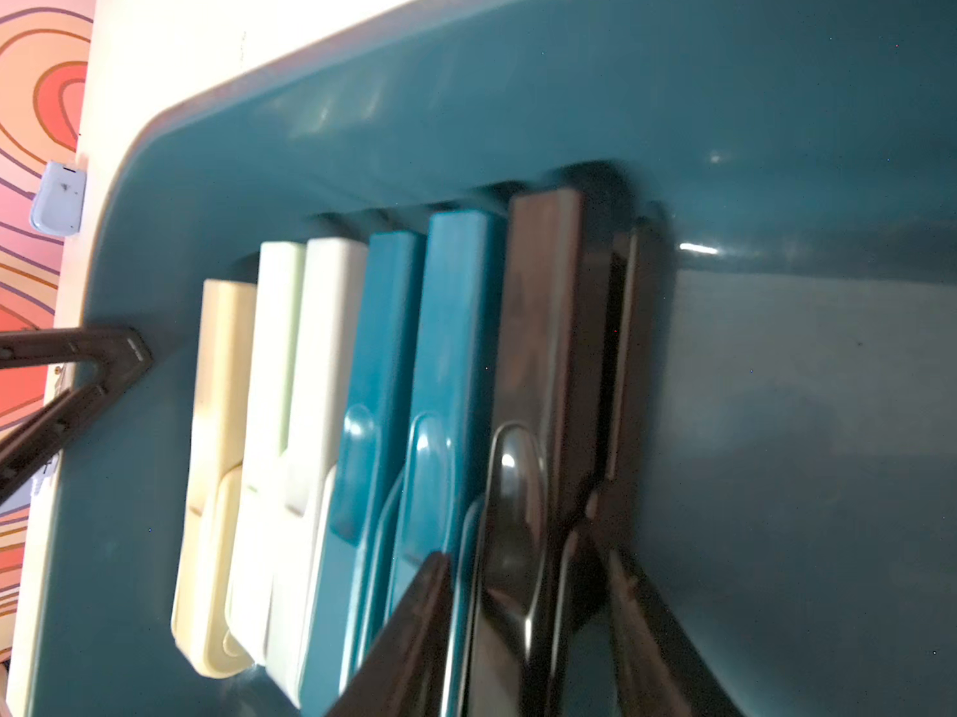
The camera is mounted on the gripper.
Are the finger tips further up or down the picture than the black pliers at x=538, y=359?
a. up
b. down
b. down

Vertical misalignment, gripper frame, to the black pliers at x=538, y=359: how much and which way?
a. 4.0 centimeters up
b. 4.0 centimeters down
a. 4.0 centimeters up

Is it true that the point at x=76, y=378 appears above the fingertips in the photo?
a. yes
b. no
a. yes

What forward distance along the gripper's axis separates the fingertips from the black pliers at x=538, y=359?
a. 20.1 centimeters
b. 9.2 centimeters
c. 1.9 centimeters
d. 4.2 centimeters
c. 1.9 centimeters

